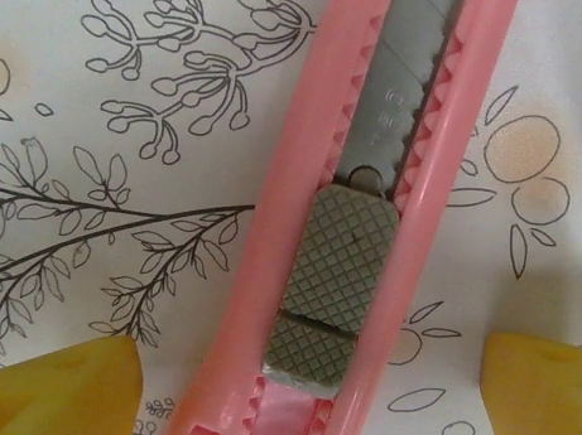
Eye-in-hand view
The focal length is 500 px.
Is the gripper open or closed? Open
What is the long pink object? It is a retractable utility knife.
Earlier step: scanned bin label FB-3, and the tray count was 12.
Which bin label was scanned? The scanned bin label was FB-3.
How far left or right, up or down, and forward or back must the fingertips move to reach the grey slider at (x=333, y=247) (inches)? right: 0.1, up: 1.1, back: 0.2
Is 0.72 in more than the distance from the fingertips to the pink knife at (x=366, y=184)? No
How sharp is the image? Slightly soft and grainy
